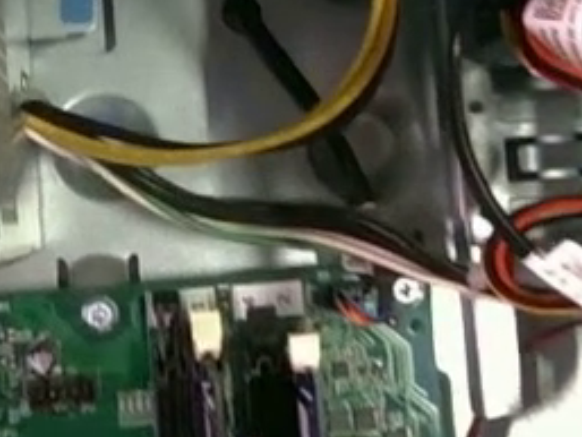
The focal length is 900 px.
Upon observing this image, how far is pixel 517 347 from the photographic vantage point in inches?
9.45

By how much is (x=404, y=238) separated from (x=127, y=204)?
0.219ft

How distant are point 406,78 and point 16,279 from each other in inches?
4.32

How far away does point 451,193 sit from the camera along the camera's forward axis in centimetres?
23.3

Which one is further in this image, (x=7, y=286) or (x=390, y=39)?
(x=7, y=286)

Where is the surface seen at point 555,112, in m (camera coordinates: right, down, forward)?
(0.066, -0.027, 0.233)

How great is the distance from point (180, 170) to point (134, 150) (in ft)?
0.12

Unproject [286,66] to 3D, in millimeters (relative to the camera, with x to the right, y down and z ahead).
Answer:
(-1, -38, 225)

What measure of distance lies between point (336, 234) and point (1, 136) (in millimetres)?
84

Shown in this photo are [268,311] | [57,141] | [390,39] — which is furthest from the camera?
[268,311]

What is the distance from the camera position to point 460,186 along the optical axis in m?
0.23

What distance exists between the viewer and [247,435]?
0.21m

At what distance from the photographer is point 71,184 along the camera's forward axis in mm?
218

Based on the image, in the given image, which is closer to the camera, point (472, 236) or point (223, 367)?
point (223, 367)

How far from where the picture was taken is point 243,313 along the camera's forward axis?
21.5 cm

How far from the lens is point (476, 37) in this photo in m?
0.22

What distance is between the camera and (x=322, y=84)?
0.751 feet

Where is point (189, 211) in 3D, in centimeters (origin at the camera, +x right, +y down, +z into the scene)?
(-2.4, -0.2, 20.6)

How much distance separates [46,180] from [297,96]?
2.60 inches

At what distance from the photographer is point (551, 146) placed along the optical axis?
0.23 metres

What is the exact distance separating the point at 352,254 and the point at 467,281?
0.086ft

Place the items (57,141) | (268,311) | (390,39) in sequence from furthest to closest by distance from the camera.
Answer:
(268,311) > (57,141) > (390,39)
